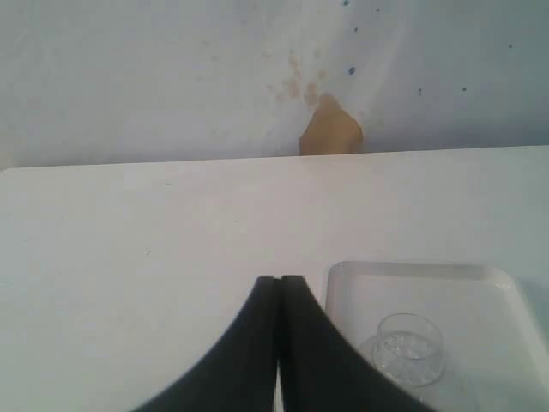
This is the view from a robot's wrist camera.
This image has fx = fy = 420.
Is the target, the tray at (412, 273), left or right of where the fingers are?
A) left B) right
B)
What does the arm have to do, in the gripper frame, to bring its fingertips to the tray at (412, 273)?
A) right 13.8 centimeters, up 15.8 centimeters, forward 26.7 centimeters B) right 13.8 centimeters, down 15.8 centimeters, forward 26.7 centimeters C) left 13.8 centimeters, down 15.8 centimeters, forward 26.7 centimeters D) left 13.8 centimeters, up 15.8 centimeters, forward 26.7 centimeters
B)
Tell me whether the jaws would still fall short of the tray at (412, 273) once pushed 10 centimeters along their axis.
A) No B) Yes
B)
